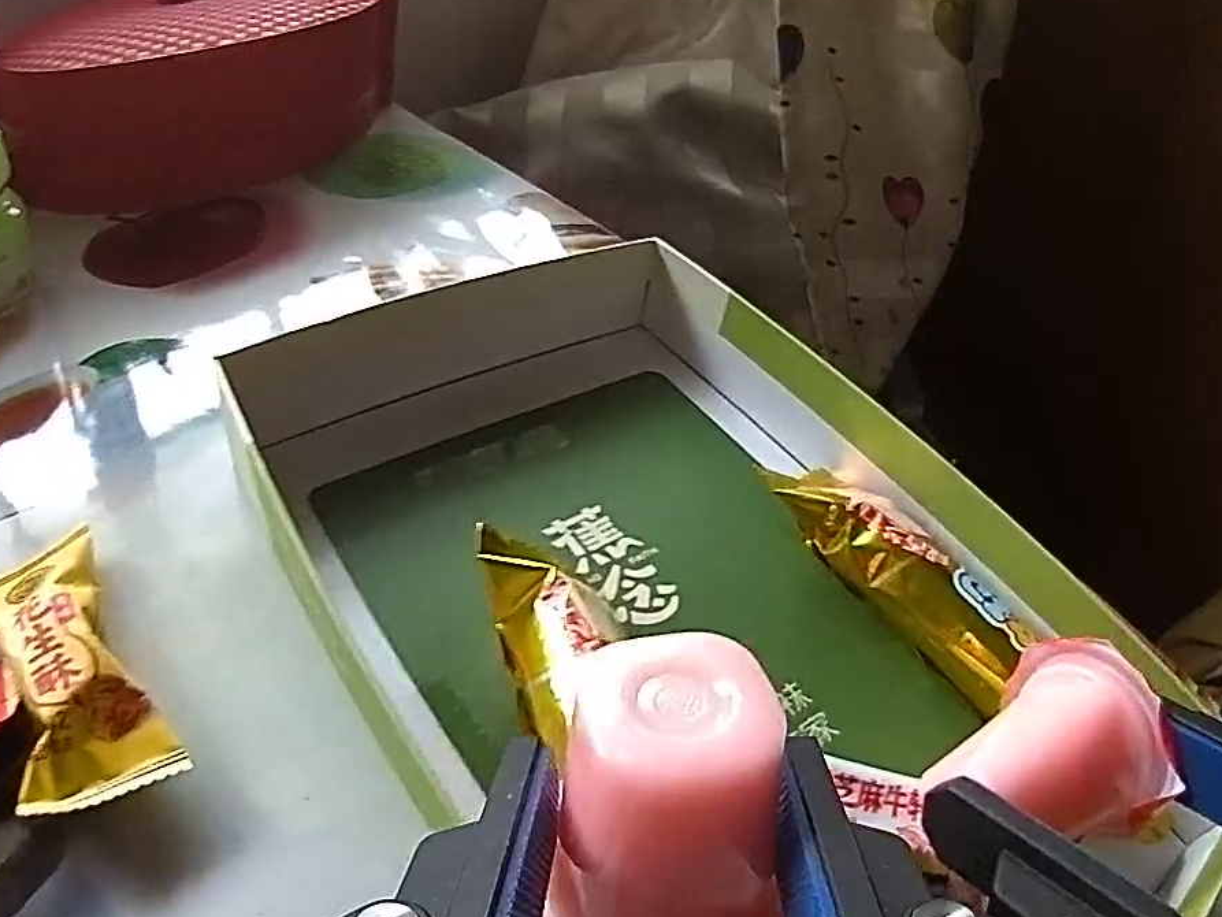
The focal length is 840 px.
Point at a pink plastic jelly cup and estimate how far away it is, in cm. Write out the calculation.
Location: (663, 906)
Opposite edges: (561, 817), (775, 817)
Size in pixels = 775 - 561 = 214 px
Actual size ~ 2.7 cm
Depth = focal length * actual size / size in pixels = 840 * 2.7 / 214 = 10.6 cm
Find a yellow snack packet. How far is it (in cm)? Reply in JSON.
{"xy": [100, 745], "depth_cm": 14.3}
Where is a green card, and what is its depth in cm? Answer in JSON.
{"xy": [626, 479], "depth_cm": 23.5}
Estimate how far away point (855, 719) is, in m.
0.19
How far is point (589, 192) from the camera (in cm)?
57.0
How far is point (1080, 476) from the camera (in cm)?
90.2
